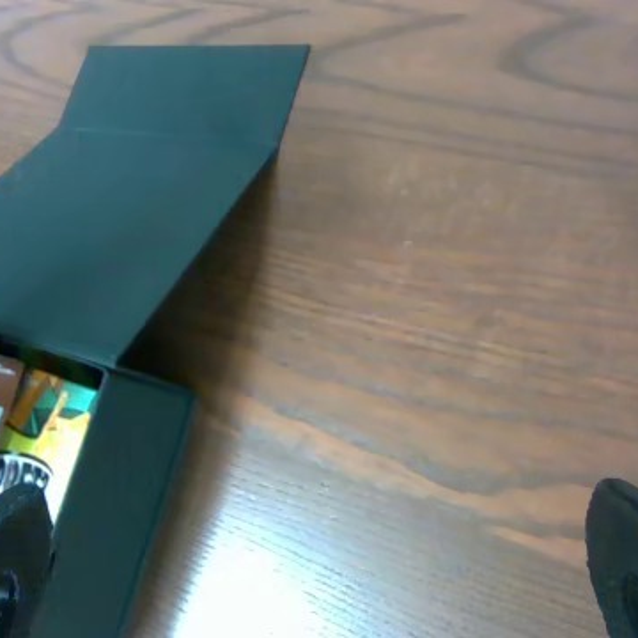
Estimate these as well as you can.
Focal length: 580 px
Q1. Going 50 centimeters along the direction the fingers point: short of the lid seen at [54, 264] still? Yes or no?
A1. no

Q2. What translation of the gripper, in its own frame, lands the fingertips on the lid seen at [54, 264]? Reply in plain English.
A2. Measured from the fingertips in the gripper's own frame, the lid seen at [54, 264] lies 15.1 centimeters to the left, 4.0 centimeters down and 24.3 centimeters forward.

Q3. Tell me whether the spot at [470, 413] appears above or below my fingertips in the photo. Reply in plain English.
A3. The spot at [470, 413] appears above the fingertips in the photo.

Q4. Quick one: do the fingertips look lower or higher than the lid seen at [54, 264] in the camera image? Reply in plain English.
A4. The fingertips are lower in the camera image.

